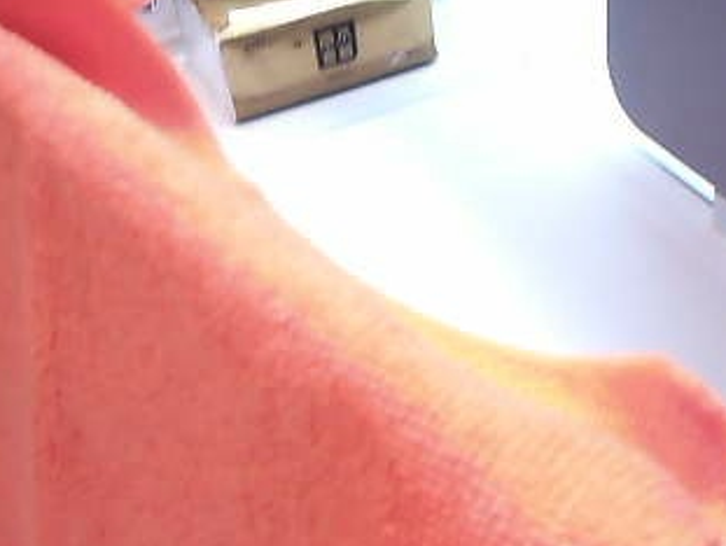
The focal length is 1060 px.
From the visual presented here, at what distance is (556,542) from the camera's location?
12.4cm

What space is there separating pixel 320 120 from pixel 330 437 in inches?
19.38

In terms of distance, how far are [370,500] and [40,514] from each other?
0.366ft

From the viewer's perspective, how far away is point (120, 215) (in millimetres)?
192

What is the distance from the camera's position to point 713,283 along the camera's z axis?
0.476 metres

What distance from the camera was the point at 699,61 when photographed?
470 millimetres

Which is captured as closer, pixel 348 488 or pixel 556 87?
pixel 348 488

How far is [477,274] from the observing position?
50.4 cm

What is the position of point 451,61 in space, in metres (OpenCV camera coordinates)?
(0.056, -0.134, 0.666)

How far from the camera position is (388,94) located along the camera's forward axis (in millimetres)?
643

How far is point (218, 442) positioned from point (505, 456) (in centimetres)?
6.2

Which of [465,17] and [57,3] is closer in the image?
[57,3]

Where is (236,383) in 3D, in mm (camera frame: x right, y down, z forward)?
(-19, 17, 168)

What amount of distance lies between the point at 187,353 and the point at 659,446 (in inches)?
3.44

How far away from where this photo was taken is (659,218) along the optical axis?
518mm

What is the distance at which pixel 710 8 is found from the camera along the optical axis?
44.9 cm

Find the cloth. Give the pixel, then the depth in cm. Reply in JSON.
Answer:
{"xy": [248, 467], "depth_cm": 17.2}
